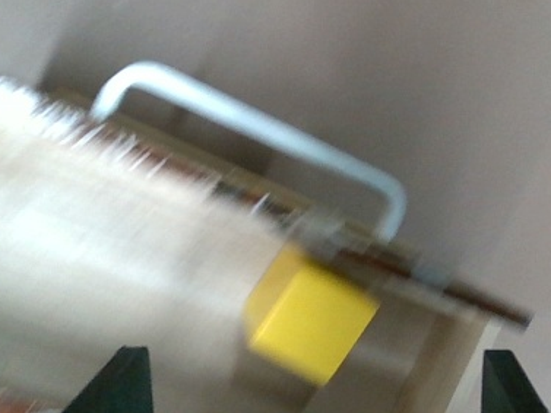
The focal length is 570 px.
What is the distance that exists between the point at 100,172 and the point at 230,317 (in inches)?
4.15

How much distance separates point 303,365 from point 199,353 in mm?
60

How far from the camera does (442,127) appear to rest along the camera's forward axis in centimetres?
46.5

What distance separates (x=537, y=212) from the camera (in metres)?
0.494

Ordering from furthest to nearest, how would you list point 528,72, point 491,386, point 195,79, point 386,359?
1. point 528,72
2. point 195,79
3. point 386,359
4. point 491,386

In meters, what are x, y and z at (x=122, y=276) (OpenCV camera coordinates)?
(-0.080, 0.037, 0.310)

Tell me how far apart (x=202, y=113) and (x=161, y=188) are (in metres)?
0.142

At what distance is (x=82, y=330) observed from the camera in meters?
0.311

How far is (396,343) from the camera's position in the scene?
34.8 centimetres

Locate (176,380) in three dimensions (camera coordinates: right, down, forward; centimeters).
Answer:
(-5.5, 9.7, 32.5)

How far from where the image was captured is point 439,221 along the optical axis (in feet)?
1.579

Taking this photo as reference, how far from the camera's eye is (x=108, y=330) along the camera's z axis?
1.029 feet

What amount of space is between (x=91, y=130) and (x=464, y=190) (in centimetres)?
33.4

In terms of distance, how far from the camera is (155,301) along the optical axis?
1.036 ft

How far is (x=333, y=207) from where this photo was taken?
465mm

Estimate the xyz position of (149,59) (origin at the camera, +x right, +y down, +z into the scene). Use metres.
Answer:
(-0.091, -0.108, 0.421)

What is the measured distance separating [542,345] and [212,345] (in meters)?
0.356

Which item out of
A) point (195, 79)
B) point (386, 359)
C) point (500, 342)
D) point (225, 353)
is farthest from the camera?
point (500, 342)

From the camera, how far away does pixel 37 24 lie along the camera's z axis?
407 mm

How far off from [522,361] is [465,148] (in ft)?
0.713

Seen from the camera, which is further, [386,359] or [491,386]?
[386,359]

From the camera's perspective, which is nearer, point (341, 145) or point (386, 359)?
point (386, 359)

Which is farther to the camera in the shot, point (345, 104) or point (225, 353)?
point (345, 104)
